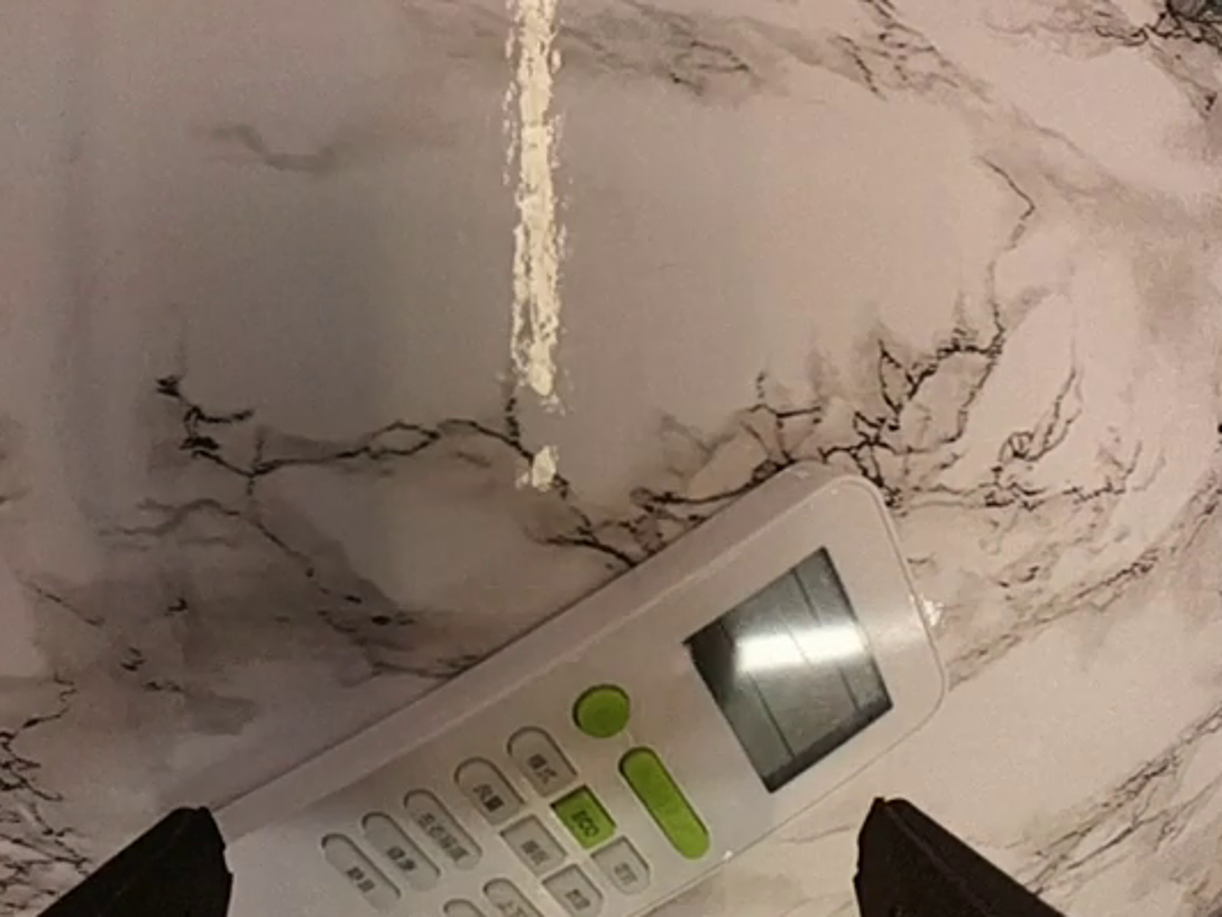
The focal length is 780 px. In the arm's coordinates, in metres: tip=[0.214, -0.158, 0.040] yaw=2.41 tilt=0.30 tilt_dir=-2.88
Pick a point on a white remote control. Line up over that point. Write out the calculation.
White remote control: pixel (589, 789)
Spot straight below the gripper: (521, 785)
Gap right in the image ≈ 0.011 m
Gap up in the image ≈ -0.003 m
Image right, in the arm's axes = (cos(yaw), sin(yaw)) = (cos(2.41), sin(2.41)) = (-0.744, 0.668)
Image up, in the arm's axes = (-sin(yaw), cos(yaw)) = (-0.668, -0.744)
Move = gap right × image right + gap up × image up = 0.011 × (-0.744, 0.668) + (-0.003) × (-0.668, -0.744) = (-0.006, 0.010) m
New position = tip + move = (0.214, -0.158) + (-0.006, 0.010) = (0.208, -0.148) m
Length of the move = √((-0.006)² + 0.010²) = 0.012 m
Already lined up (within 0.02 m)? 0.012 < 0.02, so yes
